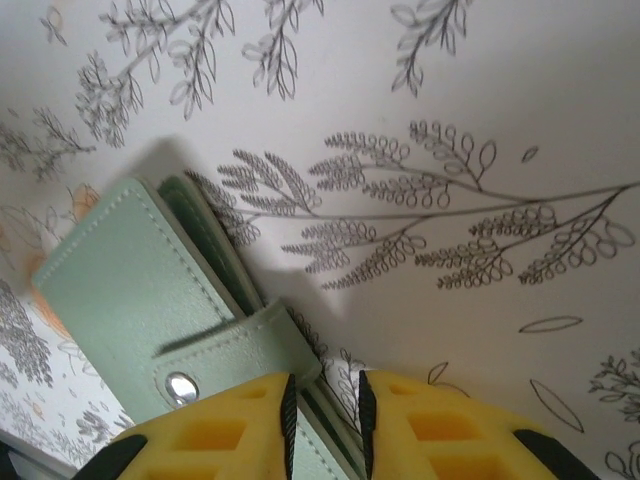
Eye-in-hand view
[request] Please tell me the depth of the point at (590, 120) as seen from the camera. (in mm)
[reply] 62
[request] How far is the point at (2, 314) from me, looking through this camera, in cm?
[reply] 19.7
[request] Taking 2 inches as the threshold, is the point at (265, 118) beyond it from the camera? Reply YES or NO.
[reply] YES
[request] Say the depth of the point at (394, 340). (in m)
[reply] 0.093
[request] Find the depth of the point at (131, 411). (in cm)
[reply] 12.3
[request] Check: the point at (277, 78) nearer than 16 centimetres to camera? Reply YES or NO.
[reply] YES
